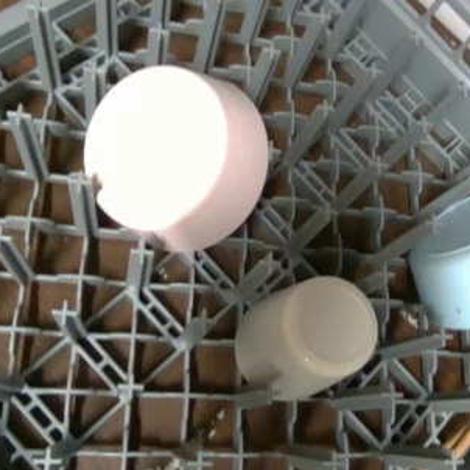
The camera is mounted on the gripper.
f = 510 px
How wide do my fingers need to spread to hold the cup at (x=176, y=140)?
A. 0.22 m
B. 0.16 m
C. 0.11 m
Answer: C.
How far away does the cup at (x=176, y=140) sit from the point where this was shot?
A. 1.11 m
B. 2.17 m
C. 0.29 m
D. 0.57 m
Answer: C.
